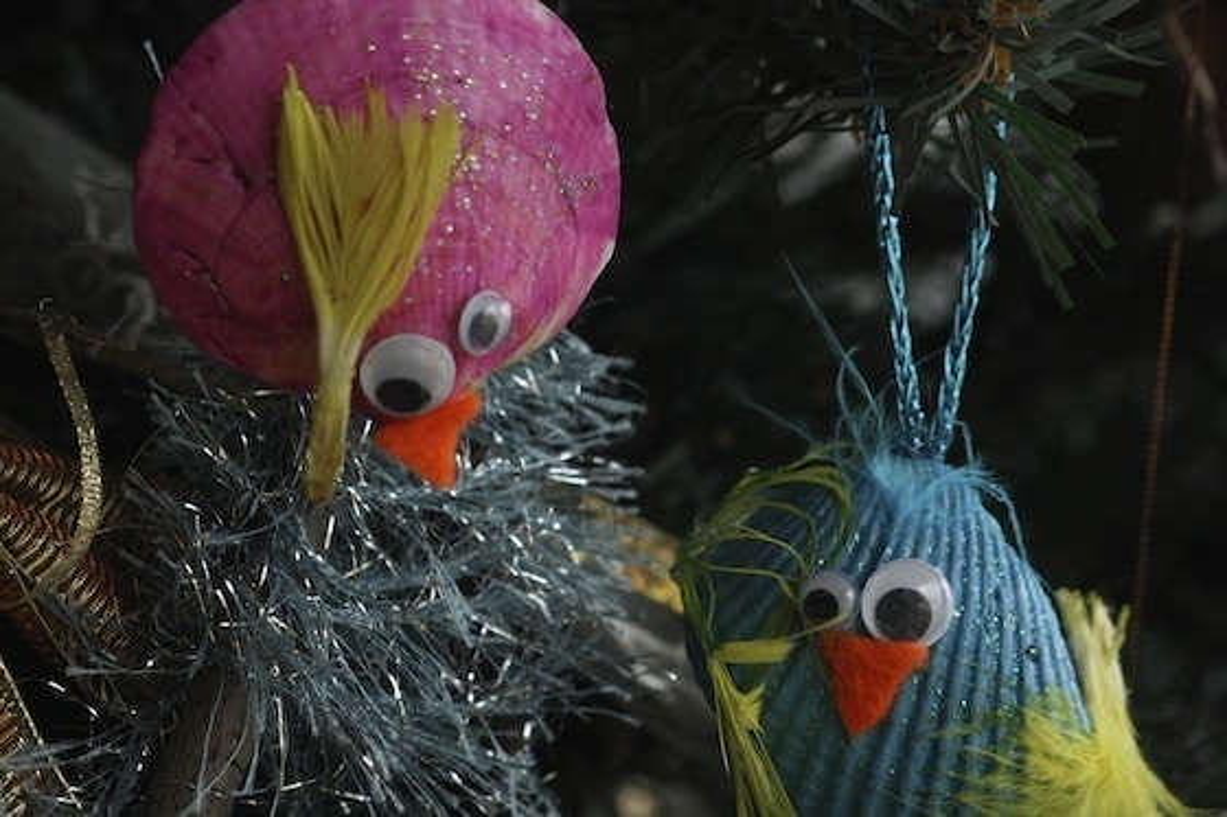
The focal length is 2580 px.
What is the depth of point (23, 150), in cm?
38.8
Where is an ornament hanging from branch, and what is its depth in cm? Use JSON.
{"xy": [906, 612], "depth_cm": 27.9}
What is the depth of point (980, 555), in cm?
28.8
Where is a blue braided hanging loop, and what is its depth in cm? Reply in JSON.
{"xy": [892, 277], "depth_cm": 29.8}
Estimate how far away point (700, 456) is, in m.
0.395
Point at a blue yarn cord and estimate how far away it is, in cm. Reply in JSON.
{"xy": [897, 301], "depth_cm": 29.8}
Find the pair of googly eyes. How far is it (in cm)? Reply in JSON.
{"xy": [884, 601], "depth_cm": 27.9}
